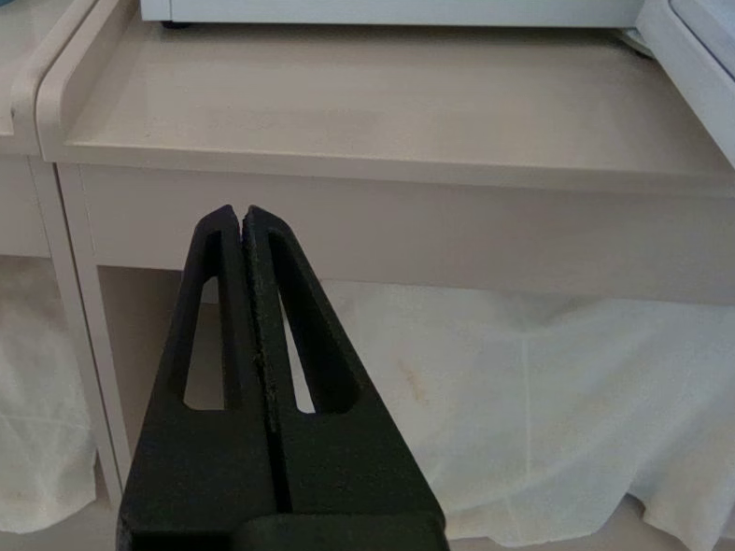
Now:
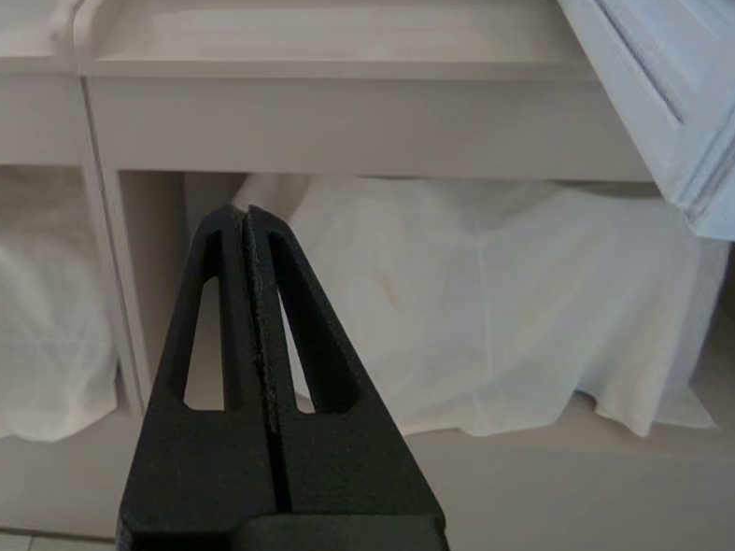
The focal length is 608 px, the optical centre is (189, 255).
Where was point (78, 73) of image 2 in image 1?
[44, 158]
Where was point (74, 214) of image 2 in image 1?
[50, 277]
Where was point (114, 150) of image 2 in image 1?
[92, 244]
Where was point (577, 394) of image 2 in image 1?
[626, 502]
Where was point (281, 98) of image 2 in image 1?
[308, 198]
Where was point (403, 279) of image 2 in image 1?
[433, 373]
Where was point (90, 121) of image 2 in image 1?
[61, 209]
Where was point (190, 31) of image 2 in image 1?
[191, 102]
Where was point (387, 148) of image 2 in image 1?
[438, 259]
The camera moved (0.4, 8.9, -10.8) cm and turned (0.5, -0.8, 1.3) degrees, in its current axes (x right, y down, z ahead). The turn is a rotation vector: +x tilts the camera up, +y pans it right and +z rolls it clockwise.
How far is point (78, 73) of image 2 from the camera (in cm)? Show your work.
In image 1: (44, 158)
Lens distortion: small
Without the rotation = (44, 158) rotated by (-0.5, 0.8, -1.3) degrees = (51, 167)
Parallax in y = 167 - 73 = 94 px
Pixels from centre = 167 - 255 = -88 px
Depth = (focal length * move down - pixels from centre * move ahead) / parallax = (608 * 8.9 - (-88) * (-10.8)) / 94 = (5411.2 - 950.4) / 94 = 4460.8 / 94 = 47.5 cm
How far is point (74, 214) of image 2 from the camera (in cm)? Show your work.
In image 1: (50, 277)
Lens distortion: small
Without the rotation = (50, 277) rotated by (-0.5, 0.8, -1.3) degrees = (59, 285)
Parallax in y = 285 - 214 = 71 px
Pixels from centre = 285 - 255 = 30 px
Depth = (focal length * move down - pixels from centre * move ahead) / parallax = (608 * 8.9 - 30 * (-10.8)) / 71 = (5411.2 - (-324)) / 71 = 5735.2 / 71 = 80.8 cm
